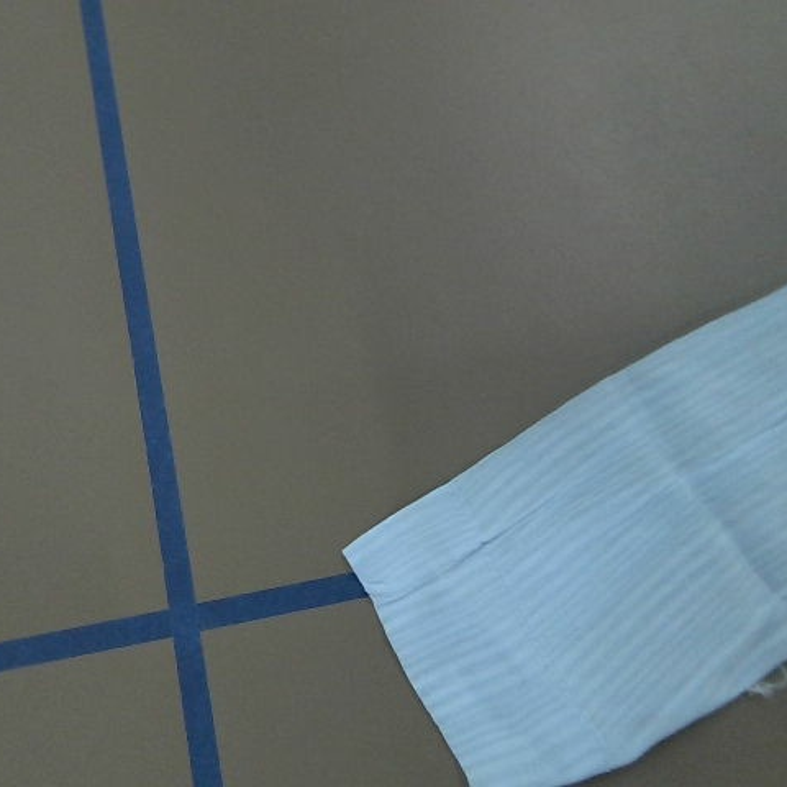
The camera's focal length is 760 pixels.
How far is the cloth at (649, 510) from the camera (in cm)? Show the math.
True span ≈ 12.2 cm
Endpoints: (580, 394), (753, 682)
Span in pixels = sqrt((753 - 580)^2 + (682 - 394)^2) = 336 px
Depth = focal length * true span / span in pixels = 760 * 12.2 / 336 = 27.6 cm
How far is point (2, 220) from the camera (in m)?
0.321
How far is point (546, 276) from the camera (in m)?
0.325
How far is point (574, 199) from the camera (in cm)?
33.6
